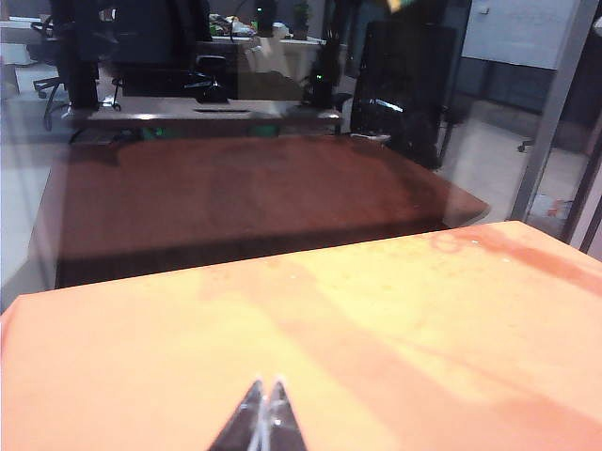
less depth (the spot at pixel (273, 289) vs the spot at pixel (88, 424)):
The spot at pixel (88, 424)
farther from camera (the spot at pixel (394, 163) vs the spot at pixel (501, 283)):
The spot at pixel (394, 163)
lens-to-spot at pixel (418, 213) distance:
0.710 meters
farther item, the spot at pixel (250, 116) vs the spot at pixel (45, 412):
The spot at pixel (250, 116)
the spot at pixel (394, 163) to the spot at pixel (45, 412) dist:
0.787 meters
